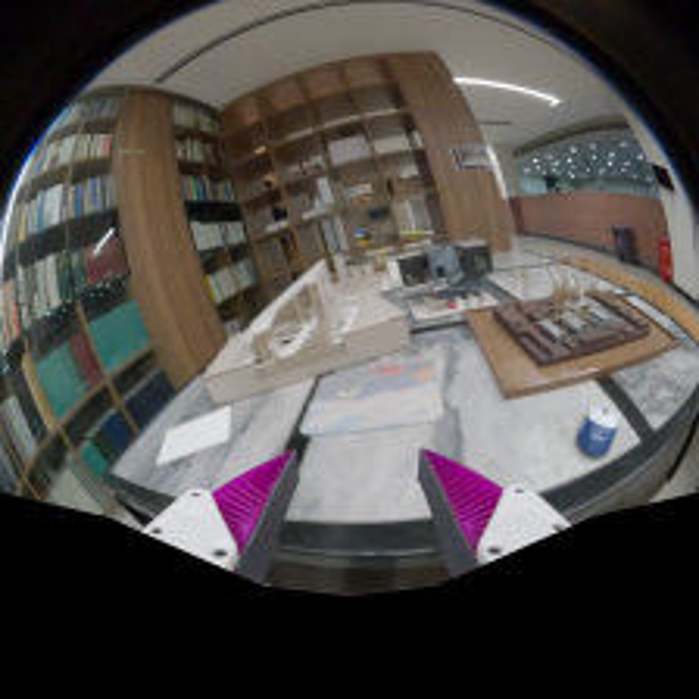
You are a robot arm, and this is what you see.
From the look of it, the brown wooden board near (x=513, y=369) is 45cm from the camera.
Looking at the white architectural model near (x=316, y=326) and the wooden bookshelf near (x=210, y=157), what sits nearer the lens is the white architectural model.
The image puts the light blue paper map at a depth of 53cm.
